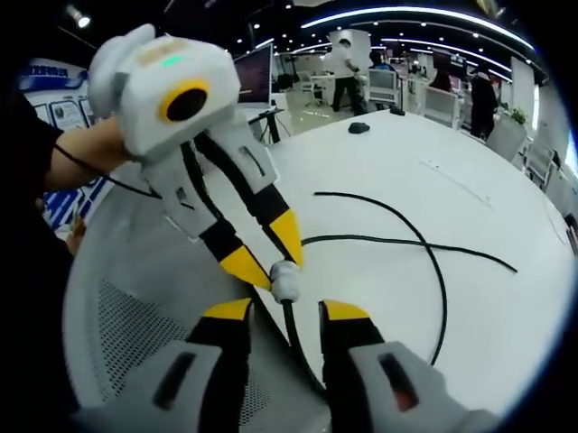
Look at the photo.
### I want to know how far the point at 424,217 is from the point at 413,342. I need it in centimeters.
25.1 cm.

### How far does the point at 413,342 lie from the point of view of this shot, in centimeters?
17.8 cm.

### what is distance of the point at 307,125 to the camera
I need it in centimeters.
320.6 cm.

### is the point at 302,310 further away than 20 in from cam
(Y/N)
N.

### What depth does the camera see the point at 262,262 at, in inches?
12.8 in.

